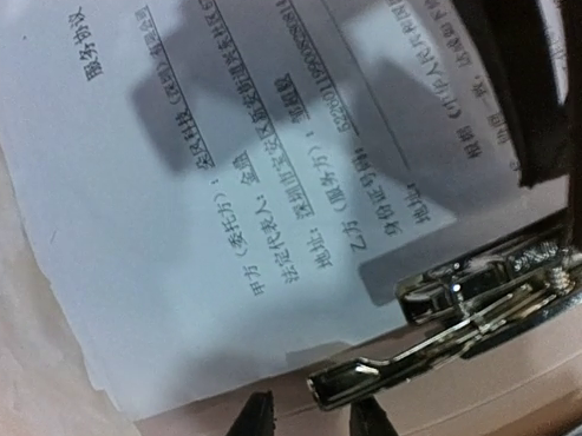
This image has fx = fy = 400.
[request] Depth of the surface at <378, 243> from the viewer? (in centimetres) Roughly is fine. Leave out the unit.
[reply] 10
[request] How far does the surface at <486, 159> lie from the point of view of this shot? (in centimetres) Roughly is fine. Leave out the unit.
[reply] 9
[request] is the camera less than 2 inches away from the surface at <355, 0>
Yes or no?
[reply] No.
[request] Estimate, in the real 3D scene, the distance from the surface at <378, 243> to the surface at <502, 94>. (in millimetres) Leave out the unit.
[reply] 48
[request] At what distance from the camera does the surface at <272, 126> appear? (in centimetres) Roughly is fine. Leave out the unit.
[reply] 10
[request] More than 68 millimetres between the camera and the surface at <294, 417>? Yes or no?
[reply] Yes.
